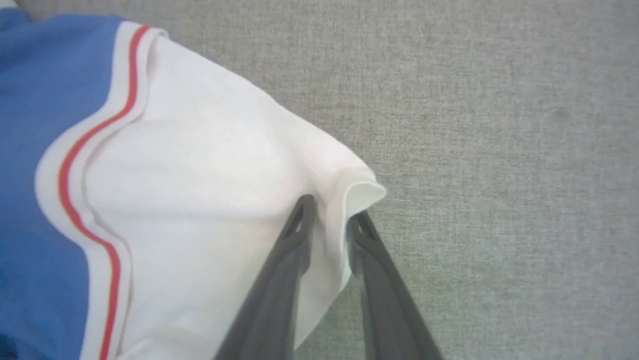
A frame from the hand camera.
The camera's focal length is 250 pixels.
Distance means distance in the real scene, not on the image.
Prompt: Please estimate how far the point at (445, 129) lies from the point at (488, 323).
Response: They're about 8.4 centimeters apart.

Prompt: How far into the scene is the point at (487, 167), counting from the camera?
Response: Depth: 10.2 centimeters.

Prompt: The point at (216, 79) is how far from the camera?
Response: It's 10.5 centimeters away.

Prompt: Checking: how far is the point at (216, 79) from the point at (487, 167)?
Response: Best guess: 12.1 centimeters.

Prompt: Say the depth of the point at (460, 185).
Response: Approximately 10.2 centimeters.

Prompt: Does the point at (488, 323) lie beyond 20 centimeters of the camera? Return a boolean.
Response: false

